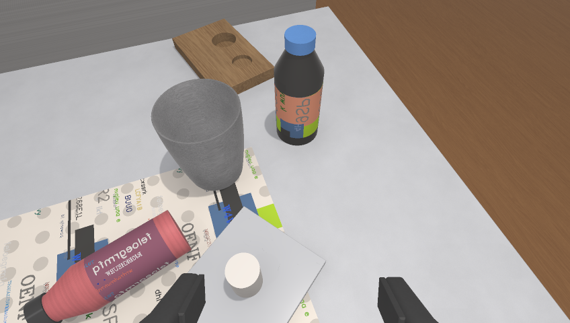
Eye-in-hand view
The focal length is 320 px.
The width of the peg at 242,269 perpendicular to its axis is 3.0cm.
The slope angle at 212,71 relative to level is 0 degrees.
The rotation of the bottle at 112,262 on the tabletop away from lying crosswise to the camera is 36 degrees.
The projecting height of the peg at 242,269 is 3.7cm.
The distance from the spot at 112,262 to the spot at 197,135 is 16.2cm.
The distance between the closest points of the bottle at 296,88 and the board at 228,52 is 7.4cm.
